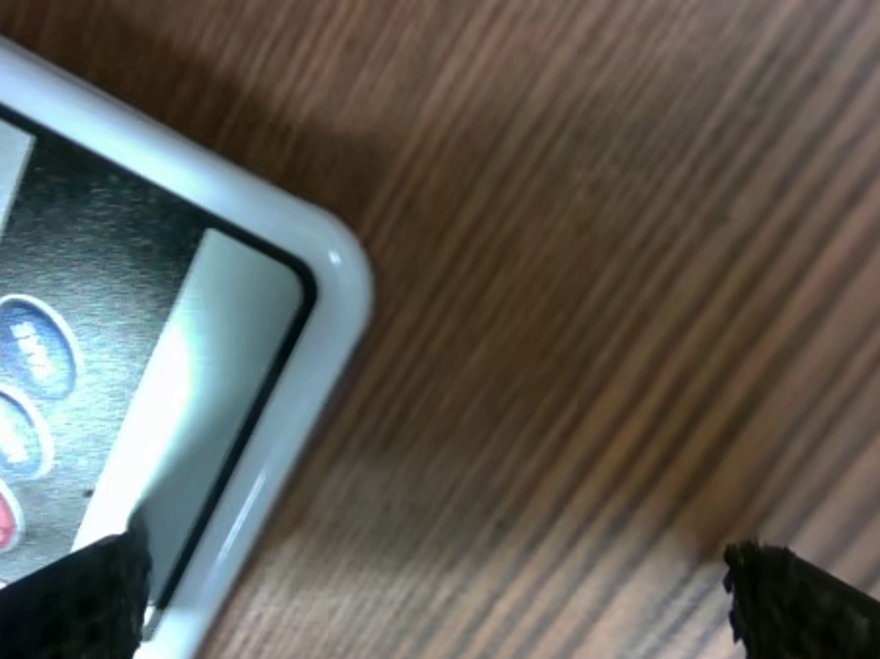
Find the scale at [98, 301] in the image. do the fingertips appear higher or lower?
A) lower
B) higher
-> A
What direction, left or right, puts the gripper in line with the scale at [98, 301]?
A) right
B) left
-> B
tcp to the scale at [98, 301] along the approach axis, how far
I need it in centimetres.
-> 0.8 centimetres
